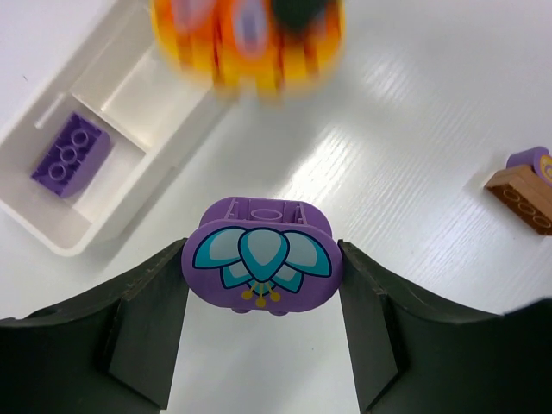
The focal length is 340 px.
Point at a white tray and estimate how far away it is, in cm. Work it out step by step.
Pixel: (117, 82)
Opposite edges: (26, 228), (165, 62)
Size in the image = √((165 − 26)² + (228 − 62)²) = 217 px
Real size ≈ 17.0 cm
Distance = focal length × real size / size in the image = 340 × 17.0 / 217 = 26.6 cm
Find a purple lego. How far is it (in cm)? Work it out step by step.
Pixel: (79, 150)
Opposite edges: (52, 192), (94, 126)
Size in the image = √((94 − 52)² + (192 − 126)²) = 78 px
Real size ≈ 6.2 cm
Distance = focal length × real size / size in the image = 340 × 6.2 / 78 = 27.0 cm
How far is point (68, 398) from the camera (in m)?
0.066
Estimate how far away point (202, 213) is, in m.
0.286
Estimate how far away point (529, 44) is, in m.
0.291
